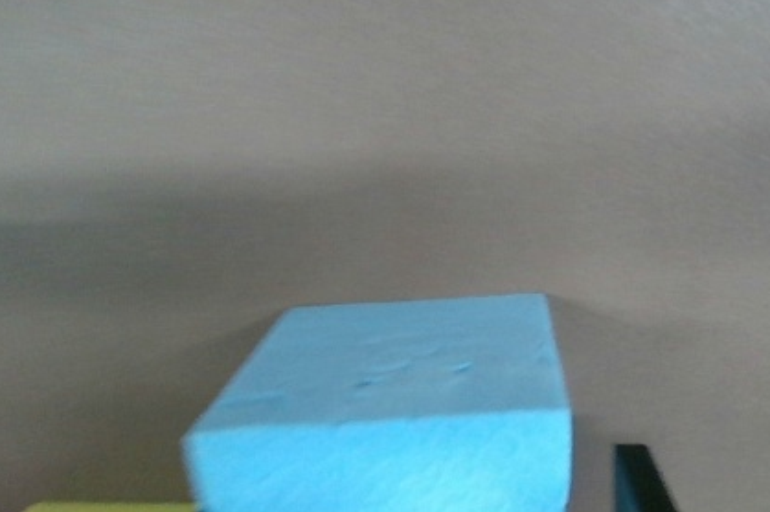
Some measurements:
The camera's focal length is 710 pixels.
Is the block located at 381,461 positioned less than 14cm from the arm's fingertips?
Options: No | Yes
Yes
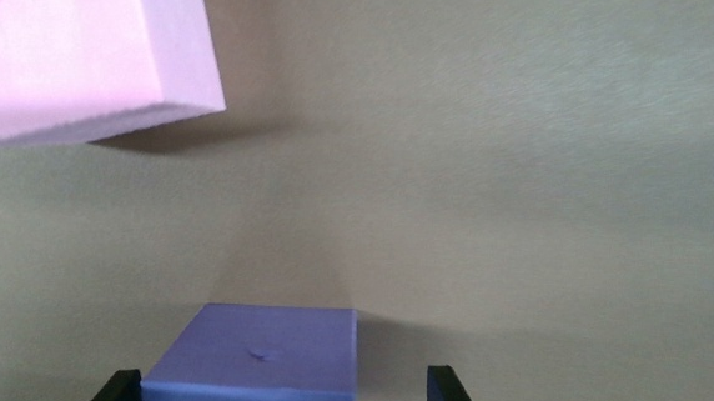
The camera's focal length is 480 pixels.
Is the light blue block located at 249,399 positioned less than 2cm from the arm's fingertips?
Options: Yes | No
No
